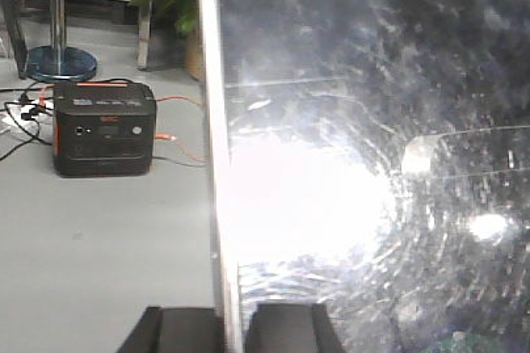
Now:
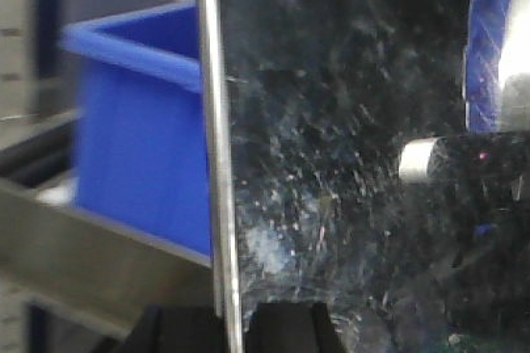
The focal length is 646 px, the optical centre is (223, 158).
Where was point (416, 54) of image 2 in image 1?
[417, 53]
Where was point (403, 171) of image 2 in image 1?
[405, 169]
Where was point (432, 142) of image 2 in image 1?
[433, 140]
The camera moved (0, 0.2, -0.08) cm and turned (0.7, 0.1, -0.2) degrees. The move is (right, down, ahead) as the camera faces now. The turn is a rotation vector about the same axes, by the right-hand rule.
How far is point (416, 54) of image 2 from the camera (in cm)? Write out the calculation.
Match in image 1: (417, 53)
Lens distortion: small
Corrected for the turn = (417, 53) rotated by (-0.7, -0.1, 0.2) degrees = (416, 62)
Shift in y = 62 - 54 = 8 px, too small to triangulate
Depth ≈ 19.5 cm
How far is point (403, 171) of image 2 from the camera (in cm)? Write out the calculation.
Match in image 1: (405, 169)
Lens distortion: small
Corrected for the turn = (405, 169) rotated by (-0.7, -0.1, 0.2) degrees = (404, 178)
Shift in y = 178 - 171 = 7 px, too small to triangulate
Depth ≈ 18.0 cm
